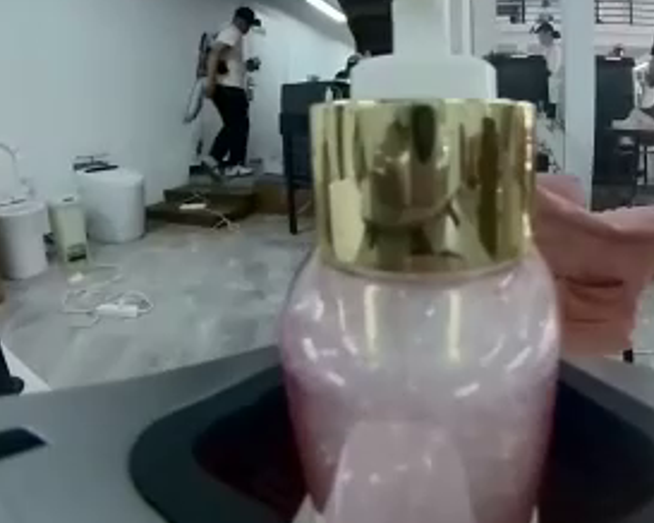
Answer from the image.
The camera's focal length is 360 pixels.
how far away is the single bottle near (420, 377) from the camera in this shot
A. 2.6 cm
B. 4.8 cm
B
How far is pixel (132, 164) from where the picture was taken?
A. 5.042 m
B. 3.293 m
B
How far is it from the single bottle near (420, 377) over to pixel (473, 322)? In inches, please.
0.4 in.
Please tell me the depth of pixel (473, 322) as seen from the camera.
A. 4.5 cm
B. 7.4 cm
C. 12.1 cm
A
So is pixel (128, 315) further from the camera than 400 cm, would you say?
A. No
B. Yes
A
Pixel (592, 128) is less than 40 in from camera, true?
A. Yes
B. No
B
